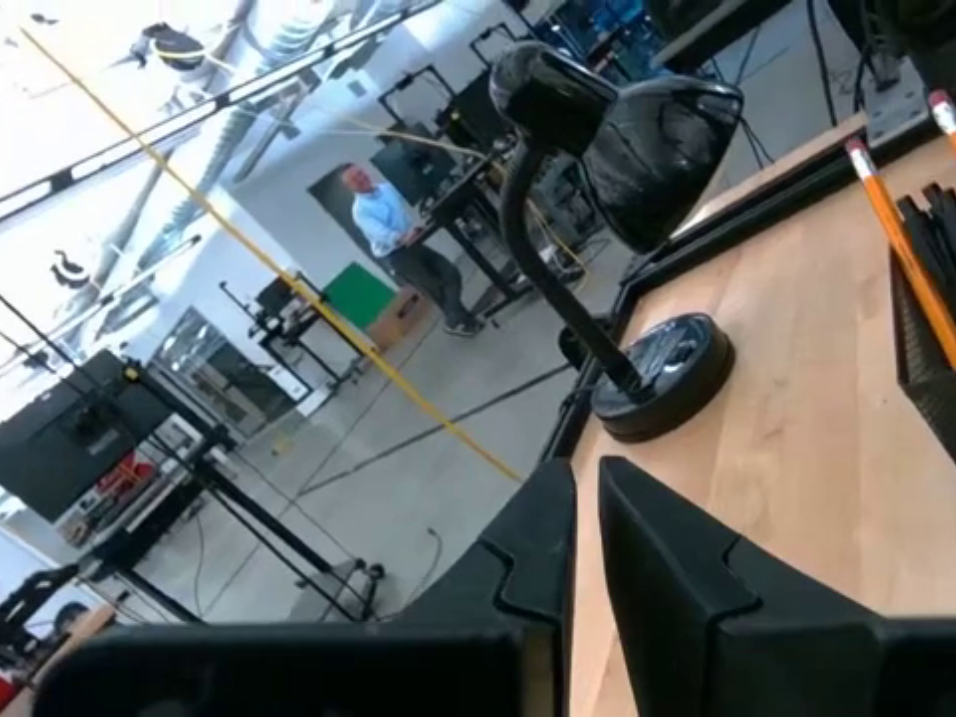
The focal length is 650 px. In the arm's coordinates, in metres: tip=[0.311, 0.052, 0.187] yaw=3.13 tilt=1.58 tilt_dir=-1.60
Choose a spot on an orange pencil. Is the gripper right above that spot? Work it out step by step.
Orange pencil: at (937, 311)
Where the gripper would land: below the picture
Offset right in the picture: about 0.104 m
Offset up in the picture: about 0.116 m
Picture right, in the arm's axes = (cos(yaw), sin(yaw)) = (cos(3.13), sin(3.13)) = (-1.000, 0.012)
Picture up, in the arm's axes = (-sin(yaw), cos(yaw)) = (-0.012, -1.000)
Move = offset right * picture right + offset up * picture up = 0.104 * (-1.000, 0.012) + 0.116 * (-0.012, -1.000) = (-0.105, -0.115) m
Goal = tip + move = (0.311, 0.052) + (-0.105, -0.115) = (0.206, -0.063) m
Distance to move = sqrt((-0.105)^2 + (-0.115)^2) = 0.156 m
Lined up (within 0.02 m)? 0.156 >= 0.02, so no
